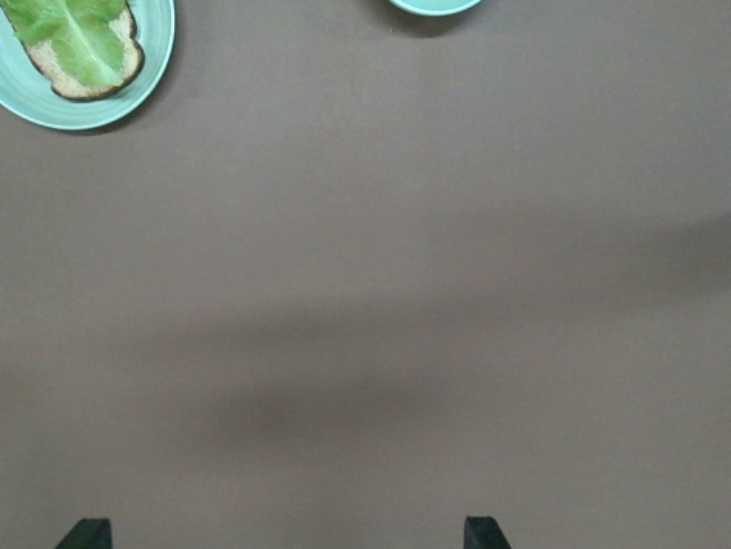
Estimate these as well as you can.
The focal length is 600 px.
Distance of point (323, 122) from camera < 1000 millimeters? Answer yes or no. Yes
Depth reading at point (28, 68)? 542 millimeters
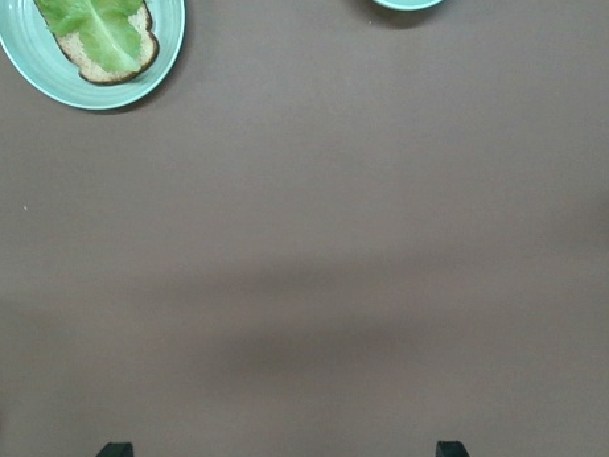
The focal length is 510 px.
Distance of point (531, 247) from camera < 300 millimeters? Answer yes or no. No
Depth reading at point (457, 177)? 596 millimeters
